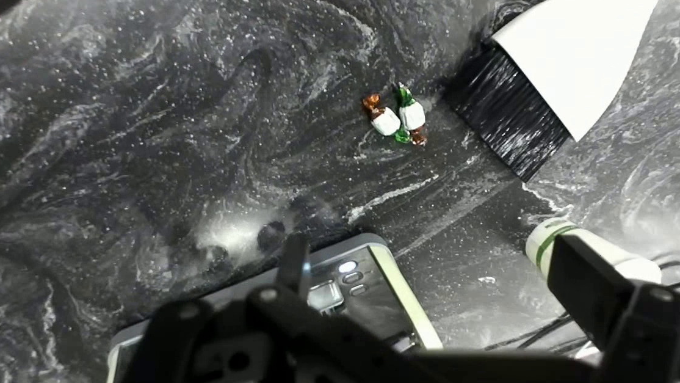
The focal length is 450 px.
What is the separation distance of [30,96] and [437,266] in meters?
0.41

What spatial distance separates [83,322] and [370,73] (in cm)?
34.1

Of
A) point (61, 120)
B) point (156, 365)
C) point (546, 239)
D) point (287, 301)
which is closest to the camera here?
point (156, 365)

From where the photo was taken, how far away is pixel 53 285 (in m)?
0.39

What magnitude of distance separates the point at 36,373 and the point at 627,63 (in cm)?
62.4

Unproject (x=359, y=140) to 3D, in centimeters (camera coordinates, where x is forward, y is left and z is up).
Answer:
(41.0, -1.8, 4.7)

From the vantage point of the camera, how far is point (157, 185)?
0.37m

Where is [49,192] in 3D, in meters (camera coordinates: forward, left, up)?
(0.351, 0.226, -0.001)

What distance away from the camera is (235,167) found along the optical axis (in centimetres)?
38.7

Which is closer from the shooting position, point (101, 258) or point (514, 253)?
point (101, 258)

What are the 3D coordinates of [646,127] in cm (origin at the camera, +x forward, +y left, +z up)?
(49.9, -34.2, 7.1)

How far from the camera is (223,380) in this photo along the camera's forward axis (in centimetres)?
10.8

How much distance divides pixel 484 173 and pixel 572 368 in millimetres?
396

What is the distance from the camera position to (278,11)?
1.119 feet

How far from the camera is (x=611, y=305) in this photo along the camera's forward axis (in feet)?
0.41

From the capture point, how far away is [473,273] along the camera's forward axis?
0.53 meters

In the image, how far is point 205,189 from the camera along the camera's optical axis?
1.273 feet

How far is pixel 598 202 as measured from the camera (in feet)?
1.75

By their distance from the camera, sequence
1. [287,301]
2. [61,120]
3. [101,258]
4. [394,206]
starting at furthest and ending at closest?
[394,206], [101,258], [61,120], [287,301]

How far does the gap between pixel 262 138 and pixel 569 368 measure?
323 millimetres

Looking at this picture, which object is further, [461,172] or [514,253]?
[514,253]

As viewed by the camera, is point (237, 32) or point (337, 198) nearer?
point (237, 32)

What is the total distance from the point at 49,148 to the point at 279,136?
0.17 m
